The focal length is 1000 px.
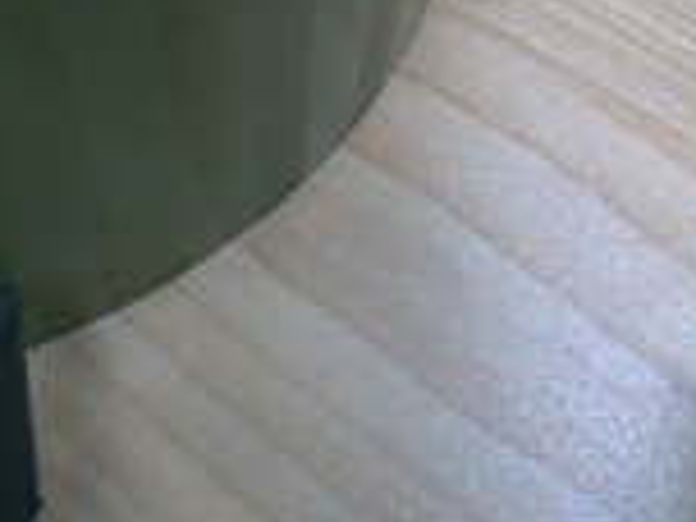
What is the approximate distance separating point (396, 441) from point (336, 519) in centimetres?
1.0

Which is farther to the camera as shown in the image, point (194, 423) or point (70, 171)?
point (194, 423)

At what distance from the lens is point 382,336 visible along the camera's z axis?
0.110 m

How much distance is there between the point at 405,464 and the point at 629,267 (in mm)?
35

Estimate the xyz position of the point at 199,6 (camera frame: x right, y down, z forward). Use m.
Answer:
(-0.011, -0.018, 0.071)

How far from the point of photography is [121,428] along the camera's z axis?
104 mm

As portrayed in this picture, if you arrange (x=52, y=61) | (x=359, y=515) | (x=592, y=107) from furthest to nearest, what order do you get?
1. (x=592, y=107)
2. (x=359, y=515)
3. (x=52, y=61)

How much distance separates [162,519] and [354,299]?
0.032 meters

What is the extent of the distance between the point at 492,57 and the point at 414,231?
0.029 metres

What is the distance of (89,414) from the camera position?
0.344ft

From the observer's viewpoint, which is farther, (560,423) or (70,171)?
(560,423)

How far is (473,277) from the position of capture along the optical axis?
4.48 inches

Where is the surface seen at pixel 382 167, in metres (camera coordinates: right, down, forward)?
(0.004, -0.011, 0.121)

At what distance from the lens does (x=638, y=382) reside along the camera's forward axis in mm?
108

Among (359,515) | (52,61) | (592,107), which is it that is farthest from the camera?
(592,107)

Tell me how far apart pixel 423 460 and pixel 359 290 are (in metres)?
0.021

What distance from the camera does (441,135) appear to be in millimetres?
124

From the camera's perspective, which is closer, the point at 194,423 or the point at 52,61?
the point at 52,61

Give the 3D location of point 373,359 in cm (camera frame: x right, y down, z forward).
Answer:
(0.3, 1.1, 10.9)

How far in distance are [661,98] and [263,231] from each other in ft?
0.176

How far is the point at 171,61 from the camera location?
0.243 ft

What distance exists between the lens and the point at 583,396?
0.351 ft

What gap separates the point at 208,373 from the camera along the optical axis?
108 millimetres
